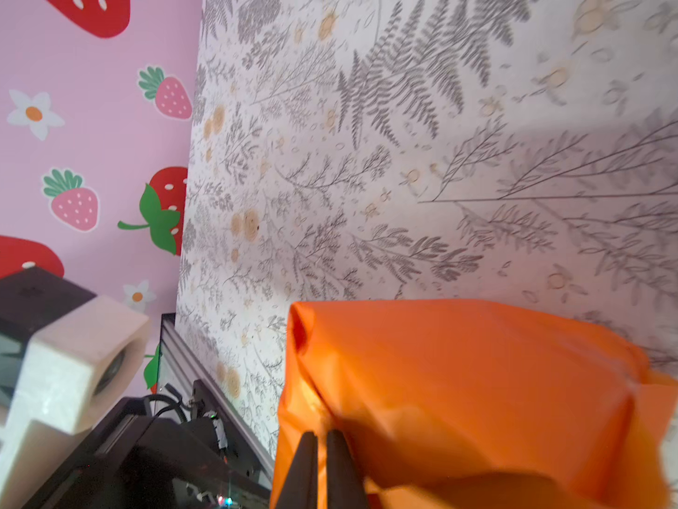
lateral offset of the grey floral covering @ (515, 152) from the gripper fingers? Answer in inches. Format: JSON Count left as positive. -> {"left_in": -4.2}
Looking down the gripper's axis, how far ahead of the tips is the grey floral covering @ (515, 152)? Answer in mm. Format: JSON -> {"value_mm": 125}
